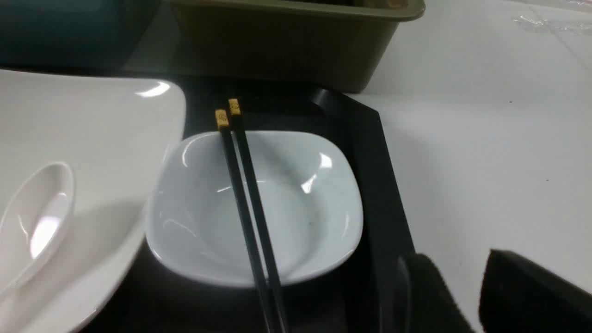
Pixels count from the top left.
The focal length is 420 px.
How far do you reckon the dish seen at 305,208 is from pixel 163,294? Give it in mm. Leave out the unit.
Answer: 98
Tell me the distance from the viewpoint to the dish seen at 305,208. Give it in mm. Leave out the unit.
Answer: 272
Determine whether pixel 40,163 or pixel 163,294 is closer to the camera.
Answer: pixel 163,294
What is the depth value of pixel 357,133? Give it in mm. Leave out the unit.
Answer: 321
Tell me which of pixel 108,238 and pixel 547,173 sits nearer to the lens.
Answer: pixel 108,238
closer one? pixel 201,225 / pixel 201,264
Answer: pixel 201,264
Report the point-to-point distance between pixel 547,173 and pixel 40,163. Give it in mm. Leave out the unit.
Answer: 378
